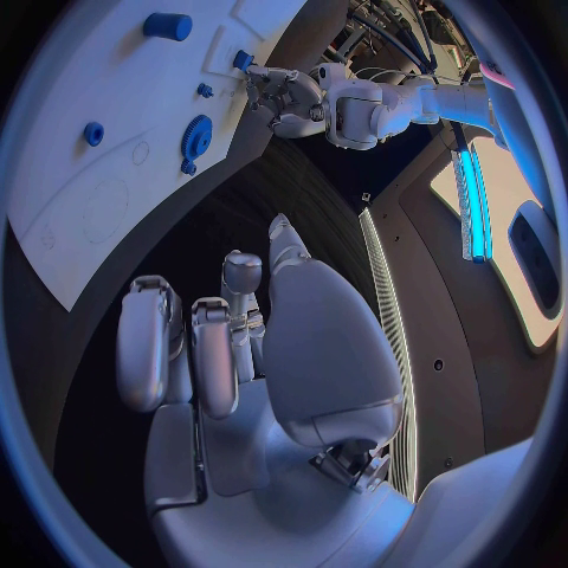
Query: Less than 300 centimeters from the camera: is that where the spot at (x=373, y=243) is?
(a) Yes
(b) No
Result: (a) Yes
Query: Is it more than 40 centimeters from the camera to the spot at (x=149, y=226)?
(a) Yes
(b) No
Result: (b) No
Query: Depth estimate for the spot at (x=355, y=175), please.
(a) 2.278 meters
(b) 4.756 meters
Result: (a) 2.278 meters
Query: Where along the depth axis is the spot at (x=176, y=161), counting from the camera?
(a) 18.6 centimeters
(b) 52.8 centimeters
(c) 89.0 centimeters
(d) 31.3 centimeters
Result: (a) 18.6 centimeters
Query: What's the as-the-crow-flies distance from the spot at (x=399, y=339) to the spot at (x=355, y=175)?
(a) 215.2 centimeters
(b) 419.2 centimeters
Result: (a) 215.2 centimeters
